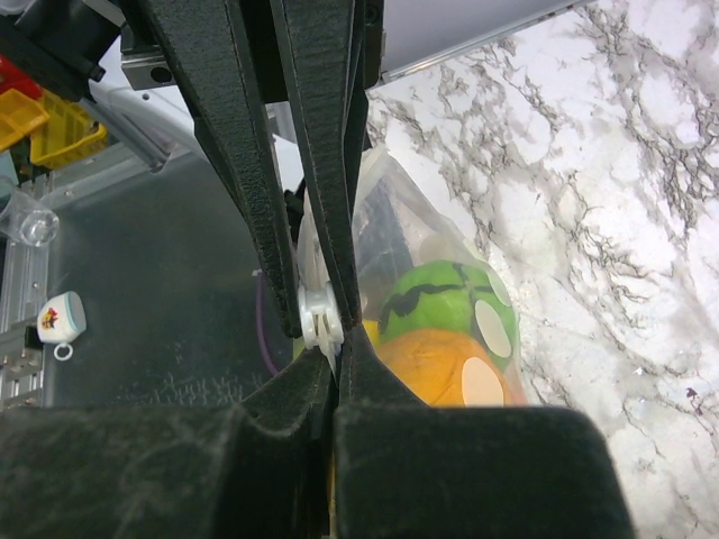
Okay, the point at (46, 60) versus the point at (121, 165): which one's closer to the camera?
point at (46, 60)
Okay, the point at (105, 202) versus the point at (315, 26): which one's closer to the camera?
point at (315, 26)
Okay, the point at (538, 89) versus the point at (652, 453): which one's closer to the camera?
point at (652, 453)
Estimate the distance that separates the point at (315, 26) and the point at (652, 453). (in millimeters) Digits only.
475
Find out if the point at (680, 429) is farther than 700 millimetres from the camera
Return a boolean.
false
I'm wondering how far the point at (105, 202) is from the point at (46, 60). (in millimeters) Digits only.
411
